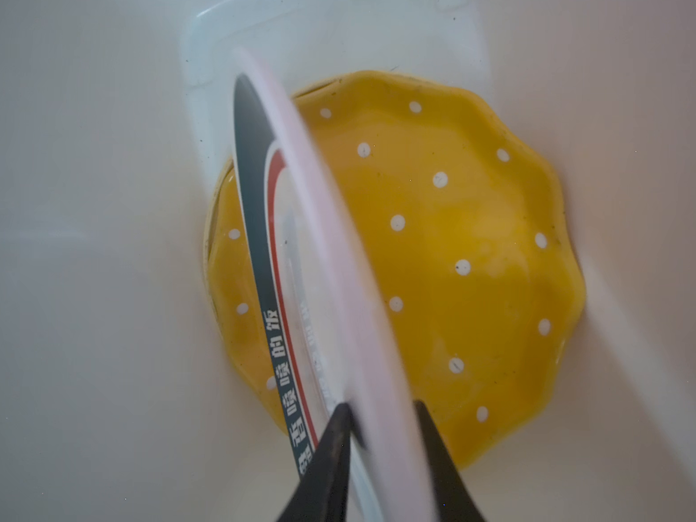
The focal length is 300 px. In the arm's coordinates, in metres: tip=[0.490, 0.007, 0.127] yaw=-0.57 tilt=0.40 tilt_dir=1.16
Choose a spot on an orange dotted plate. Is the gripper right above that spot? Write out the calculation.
Orange dotted plate: pixel (457, 245)
Spot straight below the gripper: (378, 420)
Gap right in the picture ≈ 0.036 m
Gap up in the picture ≈ 0.049 m
Picture right, in the arm's axes = (cos(yaw), sin(yaw)) = (cos(-0.57), sin(-0.57)) = (0.842, -0.540)
Picture up, in the arm's axes = (-sin(yaw), cos(yaw)) = (0.540, 0.842)
Move = gap right · picture right + gap up · picture up = 0.036 · (0.842, -0.540) + 0.049 · (0.540, 0.842) = (0.057, 0.022) m
Goal = tip + move = (0.490, 0.007) + (0.057, 0.022) = (0.547, 0.029) m
Length of the move = √(0.057² + 0.022²) = 0.061 m
Lined up (within 0.02 m)? 0.061 ≥ 0.02, so no
